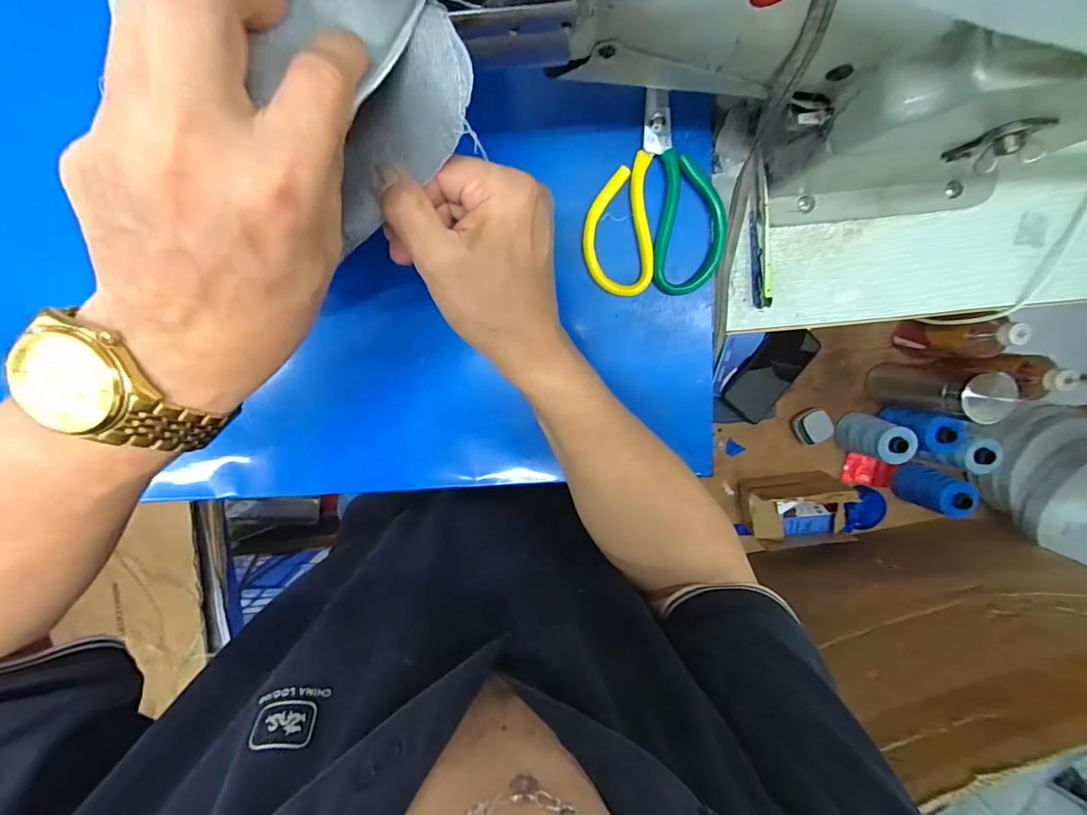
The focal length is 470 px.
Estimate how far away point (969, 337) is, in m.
0.69
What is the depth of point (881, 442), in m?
0.74
